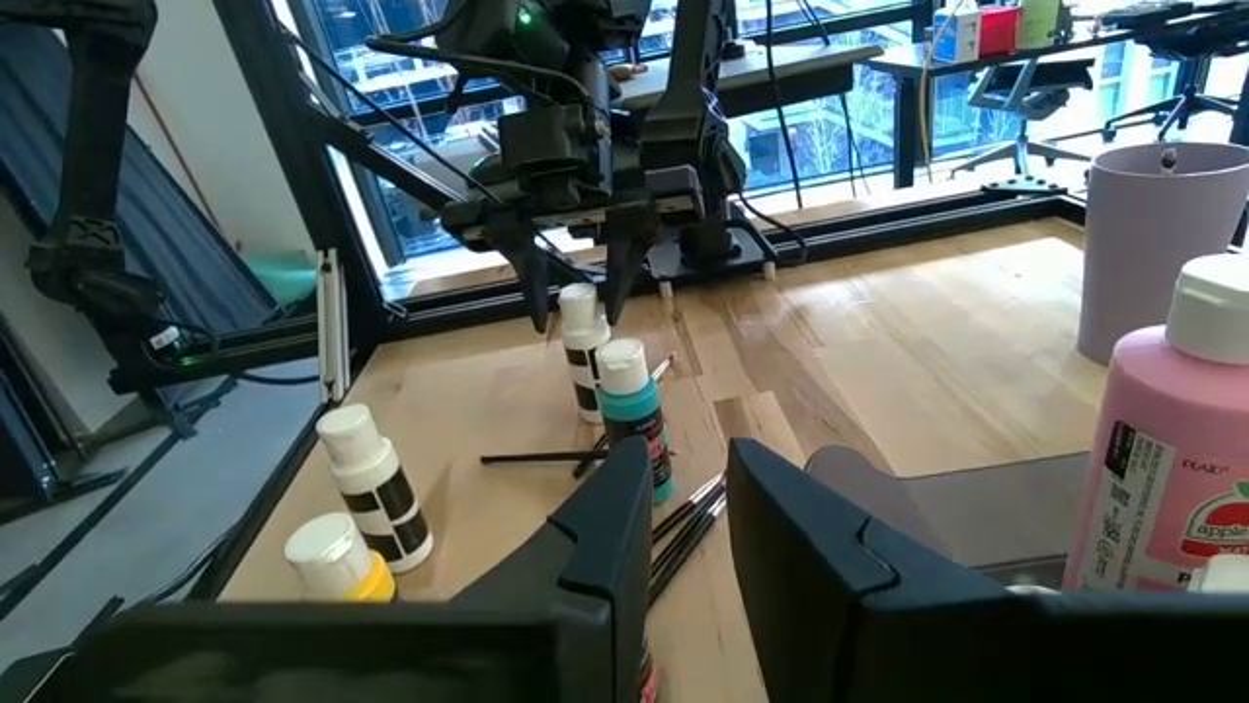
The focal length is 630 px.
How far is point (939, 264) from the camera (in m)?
0.60
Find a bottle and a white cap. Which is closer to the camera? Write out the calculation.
Bottle: at (631, 409), depth ≈ 34.6 cm
White cap: at (1207, 321), depth ≈ 16.8 cm
Compare the depths: 16.8 < 34.6
Closer to the camera: white cap
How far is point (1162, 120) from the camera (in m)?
3.44
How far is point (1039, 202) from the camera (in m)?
0.66
